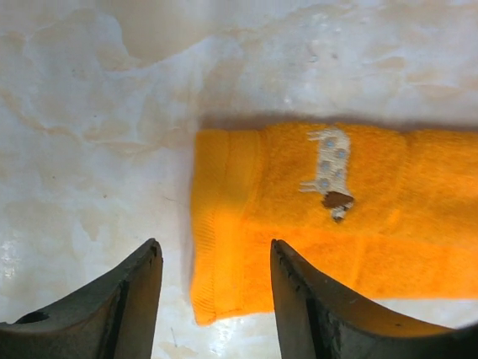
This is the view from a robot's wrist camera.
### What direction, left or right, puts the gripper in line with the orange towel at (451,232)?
right

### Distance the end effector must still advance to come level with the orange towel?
1.1 in forward.

